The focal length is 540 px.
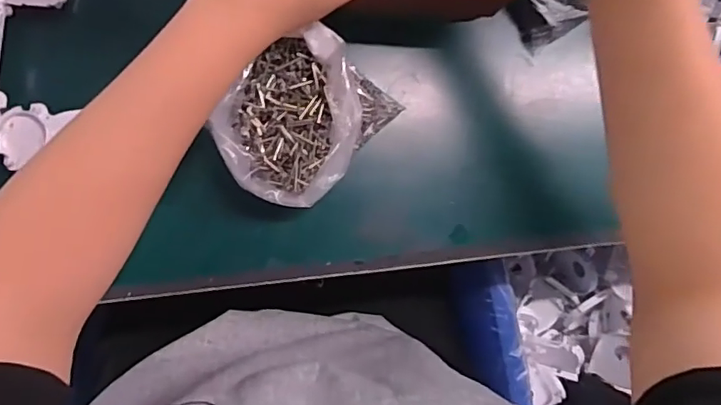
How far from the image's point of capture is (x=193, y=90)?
278 millimetres

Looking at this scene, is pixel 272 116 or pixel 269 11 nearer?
pixel 269 11

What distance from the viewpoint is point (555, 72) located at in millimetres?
416

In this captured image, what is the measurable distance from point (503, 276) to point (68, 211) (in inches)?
16.96

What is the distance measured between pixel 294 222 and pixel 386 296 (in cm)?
40.6

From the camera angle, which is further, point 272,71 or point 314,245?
point 314,245

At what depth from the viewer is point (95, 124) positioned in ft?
0.859

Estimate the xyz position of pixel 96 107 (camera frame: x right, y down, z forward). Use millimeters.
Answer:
(-135, -49, 266)

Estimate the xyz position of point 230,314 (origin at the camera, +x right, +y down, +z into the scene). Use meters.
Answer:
(-0.111, 0.095, 0.455)

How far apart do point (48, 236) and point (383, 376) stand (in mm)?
207

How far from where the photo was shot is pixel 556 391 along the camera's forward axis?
2.180ft

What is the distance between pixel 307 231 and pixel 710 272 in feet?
0.769

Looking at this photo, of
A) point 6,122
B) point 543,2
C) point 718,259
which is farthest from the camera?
point 543,2

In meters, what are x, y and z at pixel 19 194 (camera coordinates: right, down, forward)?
(-0.165, -0.004, 0.249)

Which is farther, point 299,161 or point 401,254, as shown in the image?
point 401,254

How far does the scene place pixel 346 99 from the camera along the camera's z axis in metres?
0.341

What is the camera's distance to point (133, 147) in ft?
0.871

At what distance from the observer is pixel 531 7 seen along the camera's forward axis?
39.8 centimetres

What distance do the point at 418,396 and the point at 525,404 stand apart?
301 mm

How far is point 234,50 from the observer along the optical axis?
0.930ft

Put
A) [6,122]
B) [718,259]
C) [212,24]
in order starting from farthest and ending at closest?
[6,122] → [718,259] → [212,24]

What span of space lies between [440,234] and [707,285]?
15.6 centimetres

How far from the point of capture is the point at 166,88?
269 millimetres
